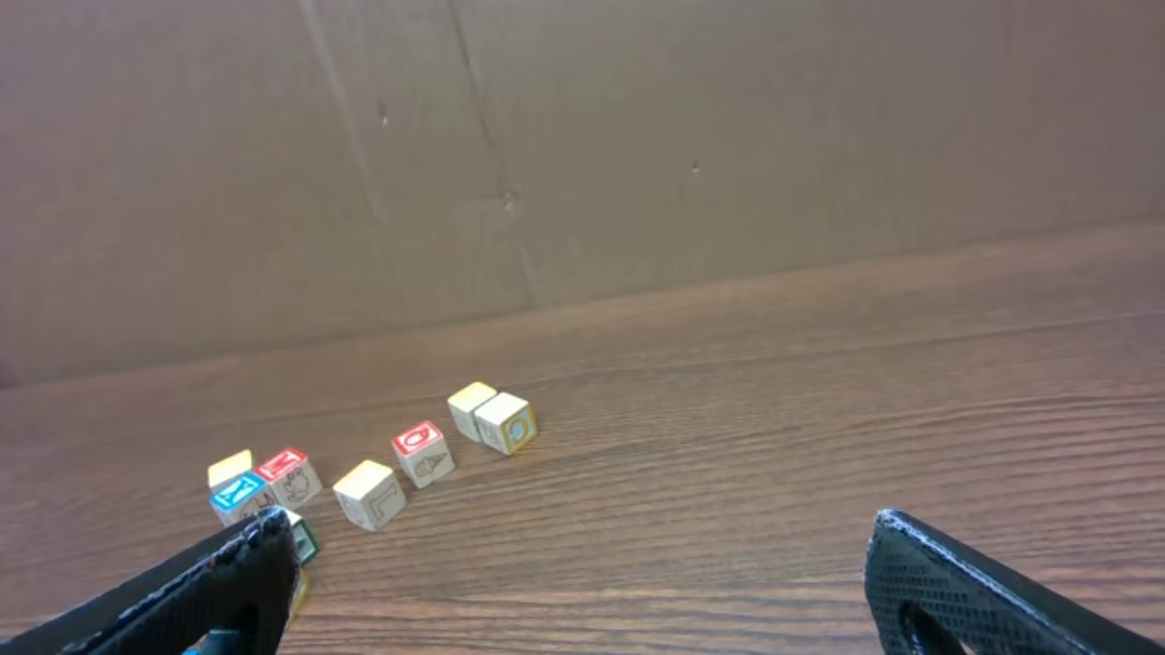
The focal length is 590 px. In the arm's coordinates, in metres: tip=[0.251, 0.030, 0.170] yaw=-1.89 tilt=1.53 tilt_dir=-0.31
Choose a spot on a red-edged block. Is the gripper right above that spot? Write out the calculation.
Red-edged block: at (288, 473)
Where the gripper would land: below the image
Offset right in the image ≈ -0.248 m
Offset up in the image ≈ 0.255 m
Image right, in the arm's axes = (cos(yaw), sin(yaw)) = (cos(-1.89), sin(-1.89)) = (-0.314, -0.949)
Image up, in the arm's axes = (-sin(yaw), cos(yaw)) = (0.949, -0.314)
Move = offset right × image right + offset up × image up = -0.248 × (-0.314, -0.949) + 0.255 × (0.949, -0.314) = (0.320, 0.155) m
Target = tip + move = (0.251, 0.030) + (0.320, 0.155) = (0.571, 0.185) m
Length of the move = √(0.320² + 0.155²) = 0.356 m
Lined up (within 0.02 m)? 0.356 ≥ 0.02, so no
